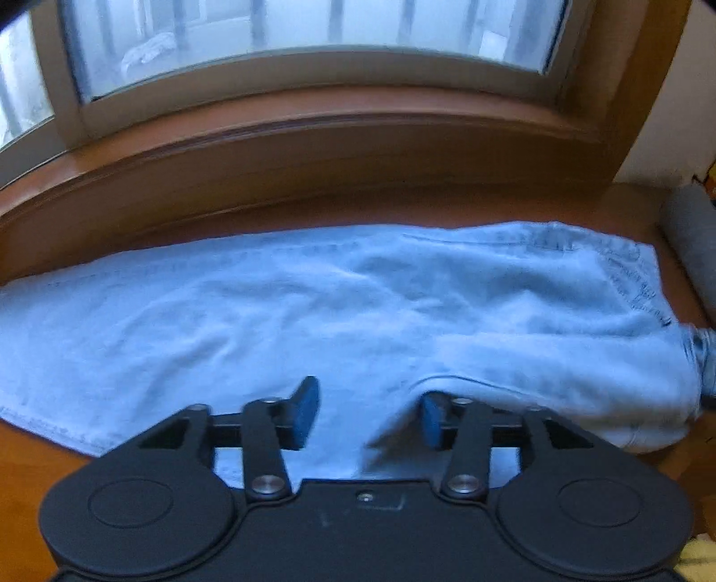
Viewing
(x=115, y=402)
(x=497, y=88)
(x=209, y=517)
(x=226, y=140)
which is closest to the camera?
(x=209, y=517)

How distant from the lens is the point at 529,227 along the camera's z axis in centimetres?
33.4

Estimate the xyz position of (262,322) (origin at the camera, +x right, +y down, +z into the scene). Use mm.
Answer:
(-79, 13, 249)

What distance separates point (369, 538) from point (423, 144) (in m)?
0.373

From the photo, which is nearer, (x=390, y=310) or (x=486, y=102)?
(x=390, y=310)

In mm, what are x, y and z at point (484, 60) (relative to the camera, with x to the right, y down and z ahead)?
(171, -349, 359)

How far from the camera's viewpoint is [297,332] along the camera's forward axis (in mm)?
249

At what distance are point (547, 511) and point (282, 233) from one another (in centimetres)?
30.3

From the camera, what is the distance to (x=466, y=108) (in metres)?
0.342

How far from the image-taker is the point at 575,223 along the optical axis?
37.3 centimetres

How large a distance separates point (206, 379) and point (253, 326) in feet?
0.181

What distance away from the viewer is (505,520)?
0.047 metres

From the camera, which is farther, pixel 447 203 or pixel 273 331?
pixel 447 203

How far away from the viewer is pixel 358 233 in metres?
0.312

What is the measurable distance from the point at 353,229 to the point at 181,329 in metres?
0.181

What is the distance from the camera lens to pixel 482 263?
29.9 cm

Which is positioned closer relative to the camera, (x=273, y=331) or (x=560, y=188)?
(x=273, y=331)

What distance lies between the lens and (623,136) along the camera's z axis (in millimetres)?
372

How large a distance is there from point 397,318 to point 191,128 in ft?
0.934

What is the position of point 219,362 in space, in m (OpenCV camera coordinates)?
(-0.107, 0.042, 0.227)

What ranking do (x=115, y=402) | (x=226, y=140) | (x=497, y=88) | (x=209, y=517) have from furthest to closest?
(x=497, y=88) > (x=226, y=140) > (x=115, y=402) > (x=209, y=517)

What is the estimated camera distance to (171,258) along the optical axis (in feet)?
0.914

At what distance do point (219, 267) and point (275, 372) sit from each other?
0.378 feet
